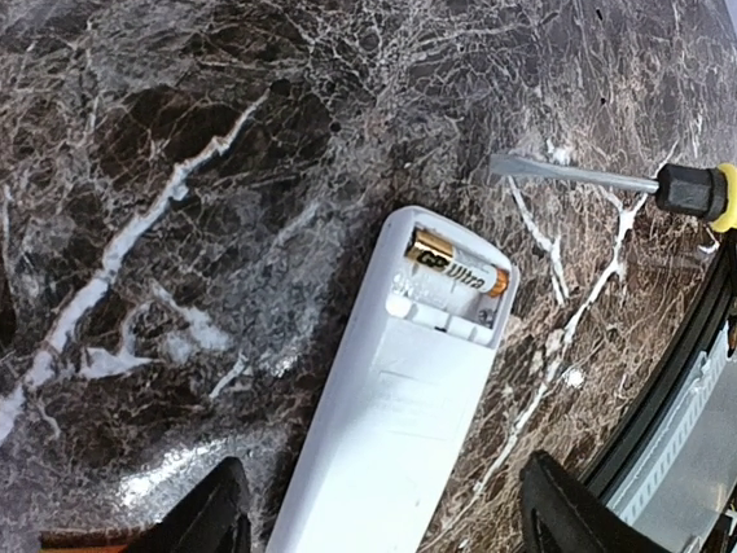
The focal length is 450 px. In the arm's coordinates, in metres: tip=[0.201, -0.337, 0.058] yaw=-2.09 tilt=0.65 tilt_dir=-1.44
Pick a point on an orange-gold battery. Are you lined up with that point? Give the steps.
Orange-gold battery: pixel (429, 249)
Spot straight below the gripper: (332, 433)
Gap right in the picture ≈ 0.036 m
Gap up in the picture ≈ 0.049 m
Picture right, in the arm's axes = (cos(yaw), sin(yaw)) = (cos(-2.09), sin(-2.09)) = (-0.496, -0.868)
Picture up, in the arm's axes = (-sin(yaw), cos(yaw)) = (0.868, -0.496)
Move = gap right × picture right + gap up × picture up = 0.036 × (-0.496, -0.868) + 0.049 × (0.868, -0.496) = (0.025, -0.056) m
Goal = tip + move = (0.201, -0.337) + (0.025, -0.056) = (0.226, -0.393) m
Length of the move = √(0.025² + (-0.056)²) = 0.061 m
Lined up (within 0.02 m)? 0.061 ≥ 0.02, so no
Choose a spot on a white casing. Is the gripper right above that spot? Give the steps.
White casing: pixel (406, 383)
Spot straight below the gripper: (332, 433)
Gap right in the picture ≈ 0.024 m
Gap up in the picture ≈ 0.010 m
Picture right, in the arm's axes = (cos(yaw), sin(yaw)) = (cos(-2.09), sin(-2.09)) = (-0.496, -0.868)
Picture up, in the arm's axes = (-sin(yaw), cos(yaw)) = (0.868, -0.496)
Move = gap right × picture right + gap up × picture up = 0.024 × (-0.496, -0.868) + 0.010 × (0.868, -0.496) = (-0.003, -0.026) m
Goal = tip + move = (0.201, -0.337) + (-0.003, -0.026) = (0.198, -0.363) m
Length of the move = √((-0.003)² + (-0.026)²) = 0.026 m
Lined up (within 0.02 m)? 0.026 ≥ 0.02, so no
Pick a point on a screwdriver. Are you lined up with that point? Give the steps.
Screwdriver: pixel (728, 197)
Spot straight below the gripper: (332, 433)
Gap right in the picture ≈ 0.080 m
Gap up in the picture ≈ 0.064 m
Picture right, in the arm's axes = (cos(yaw), sin(yaw)) = (cos(-2.09), sin(-2.09)) = (-0.496, -0.868)
Picture up, in the arm's axes = (-sin(yaw), cos(yaw)) = (0.868, -0.496)
Move = gap right × picture right + gap up × picture up = 0.080 × (-0.496, -0.868) + 0.064 × (0.868, -0.496) = (0.016, -0.101) m
Goal = tip + move = (0.201, -0.337) + (0.016, -0.101) = (0.217, -0.438) m
Length of the move = √(0.016² + (-0.101)²) = 0.102 m
Lined up (within 0.02 m)? 0.102 ≥ 0.02, so no
